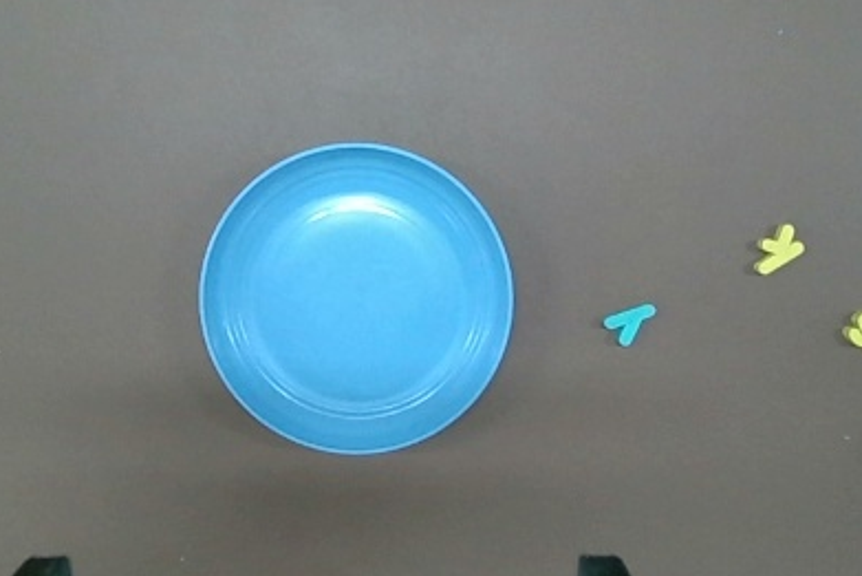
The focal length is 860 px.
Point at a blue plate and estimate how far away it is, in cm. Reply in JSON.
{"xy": [353, 296], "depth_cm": 55.8}
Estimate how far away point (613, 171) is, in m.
0.562
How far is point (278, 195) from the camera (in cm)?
54.6
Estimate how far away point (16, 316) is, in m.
0.560
